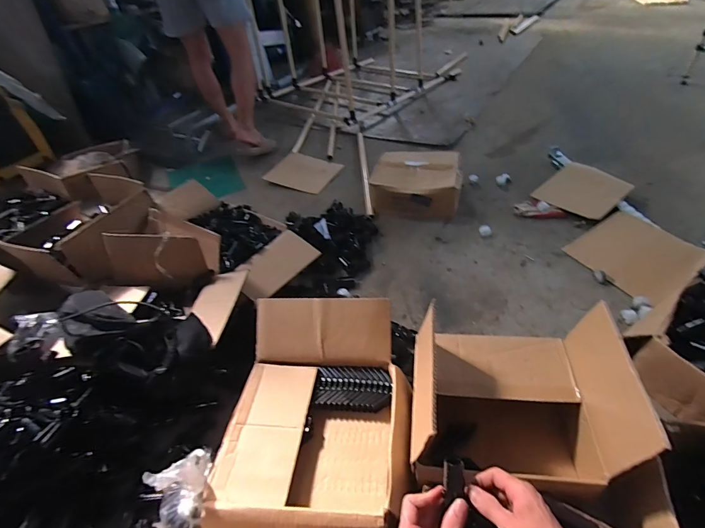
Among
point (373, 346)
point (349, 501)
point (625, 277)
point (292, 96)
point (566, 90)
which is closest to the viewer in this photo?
point (349, 501)

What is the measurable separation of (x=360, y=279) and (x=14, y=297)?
1.093 metres

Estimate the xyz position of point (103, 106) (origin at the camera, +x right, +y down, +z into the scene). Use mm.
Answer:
(-1291, -824, 1945)

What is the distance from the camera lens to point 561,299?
3.254 feet

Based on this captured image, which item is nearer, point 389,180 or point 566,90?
point 389,180

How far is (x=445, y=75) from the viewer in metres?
2.321

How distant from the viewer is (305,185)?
5.278 feet

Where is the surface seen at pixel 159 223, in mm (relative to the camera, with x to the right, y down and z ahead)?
(-574, -123, 1119)

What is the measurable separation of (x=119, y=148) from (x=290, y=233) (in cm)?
127.2

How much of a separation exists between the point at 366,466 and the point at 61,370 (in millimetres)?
717

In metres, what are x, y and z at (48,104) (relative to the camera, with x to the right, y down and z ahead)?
(-1.604, -0.849, 1.997)

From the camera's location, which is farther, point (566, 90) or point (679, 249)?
point (566, 90)

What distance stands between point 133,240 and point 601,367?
117.1cm

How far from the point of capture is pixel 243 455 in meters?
0.701

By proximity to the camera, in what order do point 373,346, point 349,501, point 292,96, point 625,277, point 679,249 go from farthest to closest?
point 292,96, point 625,277, point 679,249, point 373,346, point 349,501

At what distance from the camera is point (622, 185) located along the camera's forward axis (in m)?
1.189

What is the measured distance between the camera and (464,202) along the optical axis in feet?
4.462

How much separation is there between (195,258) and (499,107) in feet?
5.548

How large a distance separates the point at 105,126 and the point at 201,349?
1785 millimetres

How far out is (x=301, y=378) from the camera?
0.792m

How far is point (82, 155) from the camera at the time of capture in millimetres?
1816

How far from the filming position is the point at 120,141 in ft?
6.163

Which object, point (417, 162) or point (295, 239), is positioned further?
point (417, 162)
